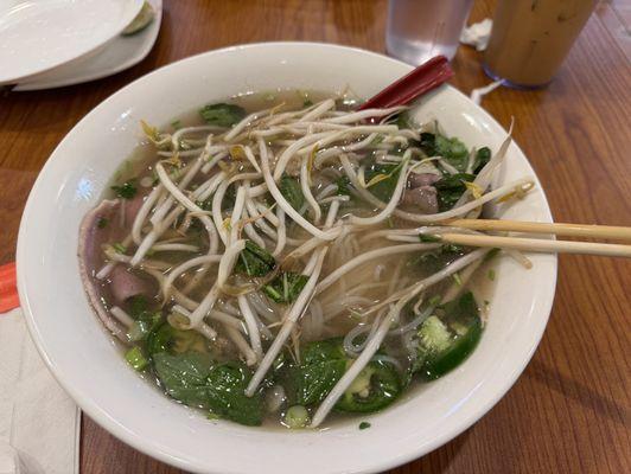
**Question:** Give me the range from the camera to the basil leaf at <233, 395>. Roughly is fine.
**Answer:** about 24 centimeters

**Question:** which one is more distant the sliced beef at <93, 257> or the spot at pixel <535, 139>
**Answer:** the spot at pixel <535, 139>

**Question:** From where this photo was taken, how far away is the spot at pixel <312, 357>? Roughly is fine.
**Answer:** about 25 centimeters

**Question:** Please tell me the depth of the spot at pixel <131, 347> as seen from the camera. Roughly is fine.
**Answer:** about 25 centimeters

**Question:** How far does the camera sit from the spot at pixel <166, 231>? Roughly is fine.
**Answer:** about 28 centimeters

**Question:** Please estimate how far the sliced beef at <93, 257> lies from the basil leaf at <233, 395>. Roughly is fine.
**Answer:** about 9 centimeters

